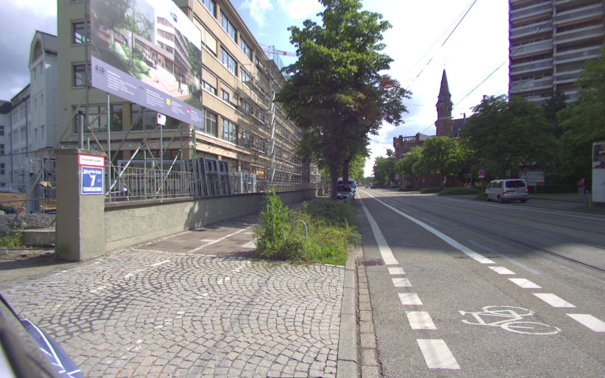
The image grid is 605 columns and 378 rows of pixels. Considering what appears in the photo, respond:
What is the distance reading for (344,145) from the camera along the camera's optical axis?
17.1 m

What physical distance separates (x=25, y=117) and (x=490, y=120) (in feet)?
254

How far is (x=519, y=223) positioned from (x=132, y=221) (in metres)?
12.2

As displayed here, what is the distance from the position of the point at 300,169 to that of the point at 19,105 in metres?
60.9

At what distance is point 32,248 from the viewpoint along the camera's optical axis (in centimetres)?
631

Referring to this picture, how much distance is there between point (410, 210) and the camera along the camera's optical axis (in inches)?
734

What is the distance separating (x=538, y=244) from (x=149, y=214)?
355 inches

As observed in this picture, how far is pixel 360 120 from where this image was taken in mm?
15550

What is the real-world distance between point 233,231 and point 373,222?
5831 mm

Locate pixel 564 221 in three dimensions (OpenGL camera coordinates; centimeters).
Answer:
(982, -121, -1157)

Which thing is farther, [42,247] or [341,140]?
[341,140]

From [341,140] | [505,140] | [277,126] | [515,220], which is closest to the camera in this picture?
[515,220]

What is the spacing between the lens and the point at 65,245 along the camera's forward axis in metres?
6.66

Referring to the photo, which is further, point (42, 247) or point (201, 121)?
point (201, 121)

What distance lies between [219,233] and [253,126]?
121ft

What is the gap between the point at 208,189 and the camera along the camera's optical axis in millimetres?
13091

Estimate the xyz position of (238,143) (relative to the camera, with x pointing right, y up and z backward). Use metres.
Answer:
(-7.31, 5.33, -38.70)

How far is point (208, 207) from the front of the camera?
34.9 ft

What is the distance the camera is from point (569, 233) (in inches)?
336

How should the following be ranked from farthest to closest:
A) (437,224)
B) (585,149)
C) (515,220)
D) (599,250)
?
(585,149), (515,220), (437,224), (599,250)

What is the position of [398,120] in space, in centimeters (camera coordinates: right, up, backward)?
(813, 532, -2551)

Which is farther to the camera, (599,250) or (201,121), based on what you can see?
(201,121)

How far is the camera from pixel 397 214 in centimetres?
1636
